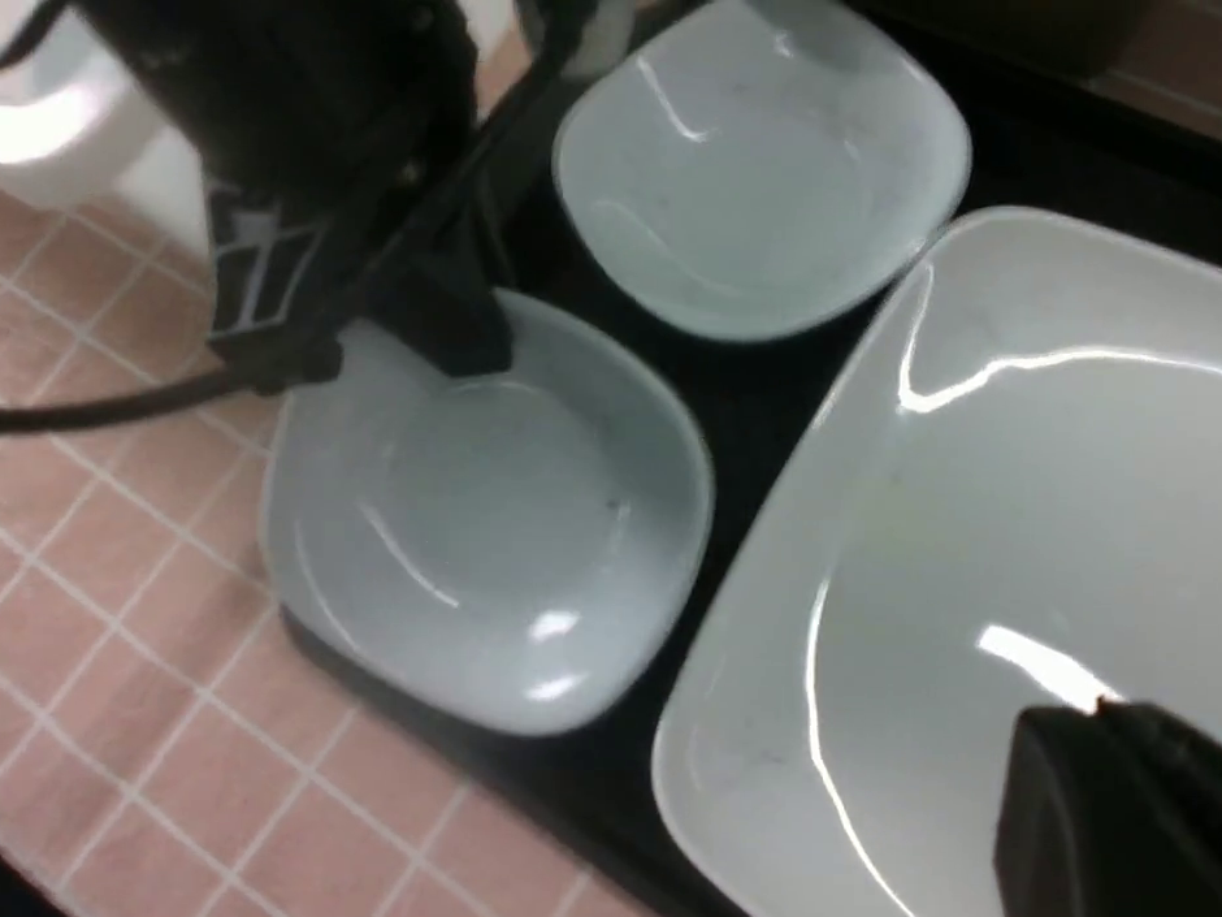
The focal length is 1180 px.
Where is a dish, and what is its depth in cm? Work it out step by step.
Pixel: (488, 522)
Endpoints: (390, 680), (582, 323)
Size in pixels = √((582 − 390)² + (680 − 323)²) = 405 px
True size ≈ 13.0 cm
Depth = focal length × true size / size in pixels = 1180 × 13.0 / 405 = 37.9 cm
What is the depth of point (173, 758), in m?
0.399
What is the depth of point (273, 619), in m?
0.409
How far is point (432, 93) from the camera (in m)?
0.275
